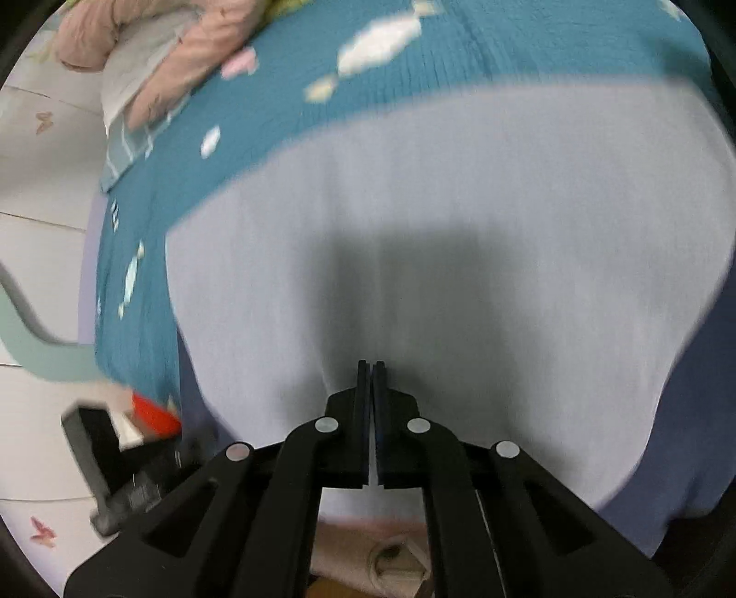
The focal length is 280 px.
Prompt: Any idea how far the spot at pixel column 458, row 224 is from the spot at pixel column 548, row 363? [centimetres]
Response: 8.4

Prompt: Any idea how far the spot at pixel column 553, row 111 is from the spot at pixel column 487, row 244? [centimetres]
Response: 10.8

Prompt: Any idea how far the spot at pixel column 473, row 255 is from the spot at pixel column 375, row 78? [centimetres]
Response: 18.8

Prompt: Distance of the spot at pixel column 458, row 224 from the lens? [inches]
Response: 5.5

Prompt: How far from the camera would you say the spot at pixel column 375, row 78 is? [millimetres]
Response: 194

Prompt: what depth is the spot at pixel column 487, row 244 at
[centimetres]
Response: 13.3

